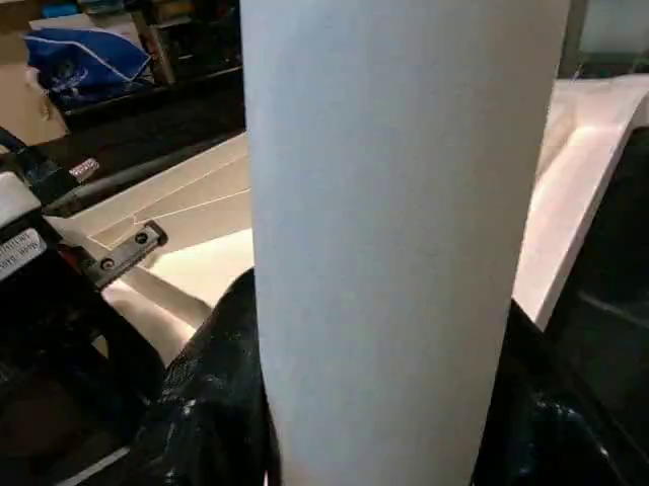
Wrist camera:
measured depth of the spot at (378, 66):
5.0 cm.
lens-to-spot at (232, 404) distance:
6.3 cm.
nearer item, the spot at (589, 143) vs the broad white column at (406, 234):
The broad white column at (406, 234).
range the broad white column at (406, 234) to the spot at (293, 471):
5.1 cm.
